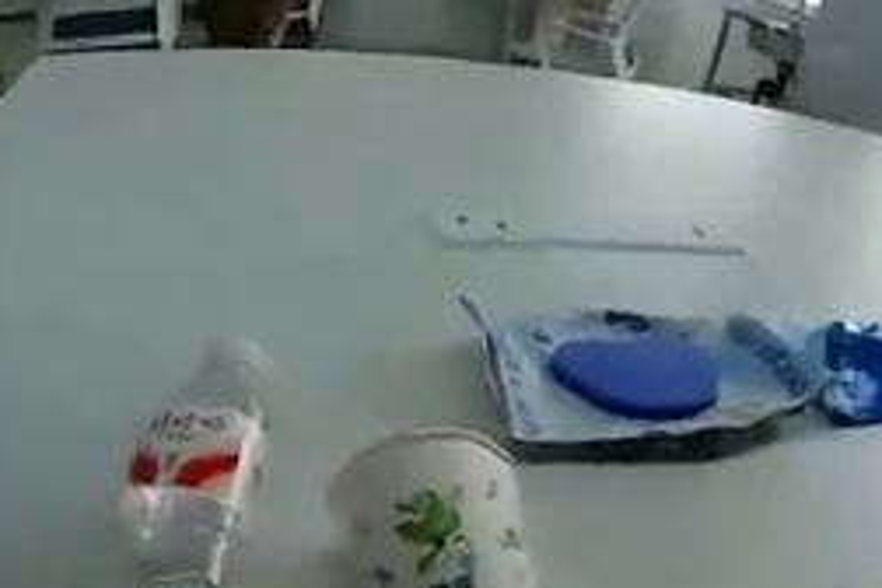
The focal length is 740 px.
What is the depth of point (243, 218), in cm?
51.2
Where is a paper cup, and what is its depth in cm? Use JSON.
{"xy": [428, 495], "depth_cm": 25.6}
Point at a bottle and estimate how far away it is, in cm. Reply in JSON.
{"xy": [194, 460], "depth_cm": 24.6}
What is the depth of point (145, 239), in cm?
46.1
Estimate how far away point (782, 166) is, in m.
0.965
